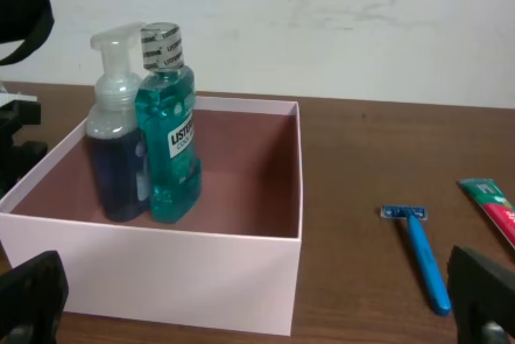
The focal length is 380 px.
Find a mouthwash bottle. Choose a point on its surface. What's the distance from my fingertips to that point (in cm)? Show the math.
Where the fingertips would meet: at (246, 271), depth ≈ 9.5 cm
Mouthwash bottle: at (166, 97), depth ≈ 30.1 cm
Ahead = object depth - fingertip depth = 30.1 - 9.5 = 20.6 cm
Right of the fingertips ≈ -6.4 cm
Down from the fingertips ≈ -6.3 cm
Total distance = √(ahead² + right² + down²) = √(20.6² + (-6.4)² + (-6.3)²) = 22.5 cm
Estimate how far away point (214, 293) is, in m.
0.240
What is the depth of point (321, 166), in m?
0.449
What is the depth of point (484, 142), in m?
0.504
